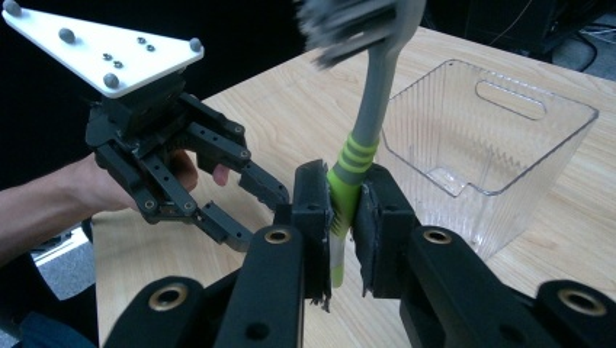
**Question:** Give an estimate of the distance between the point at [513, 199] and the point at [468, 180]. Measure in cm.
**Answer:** About 12.1 centimetres.

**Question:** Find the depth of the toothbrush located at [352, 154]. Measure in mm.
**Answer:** About 87 millimetres.

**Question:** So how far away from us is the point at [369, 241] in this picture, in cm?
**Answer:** About 8.1 centimetres.

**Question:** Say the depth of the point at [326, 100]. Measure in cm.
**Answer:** About 46.3 centimetres.

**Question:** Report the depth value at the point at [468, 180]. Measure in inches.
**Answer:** About 12.1 inches.

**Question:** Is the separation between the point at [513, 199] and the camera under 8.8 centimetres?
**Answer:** No.

